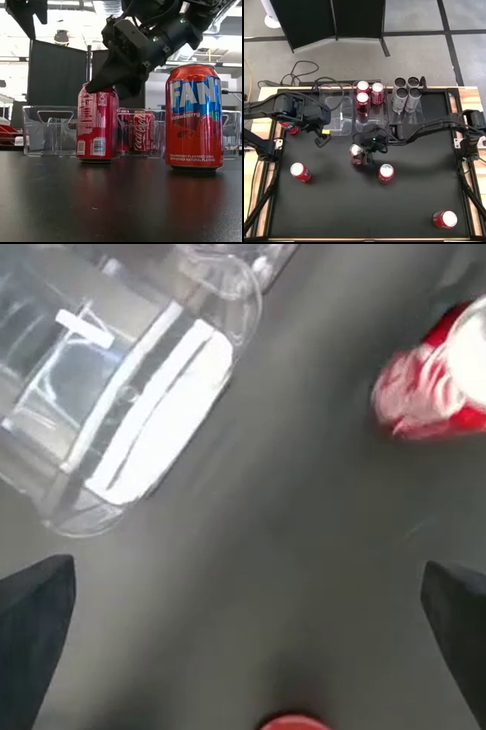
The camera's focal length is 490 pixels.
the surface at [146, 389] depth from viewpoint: 0.355m
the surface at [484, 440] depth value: 0.363m
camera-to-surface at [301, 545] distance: 0.359m
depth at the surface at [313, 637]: 0.358m
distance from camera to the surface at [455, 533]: 0.361m
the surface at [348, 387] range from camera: 0.362m
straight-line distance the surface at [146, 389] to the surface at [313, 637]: 0.219m
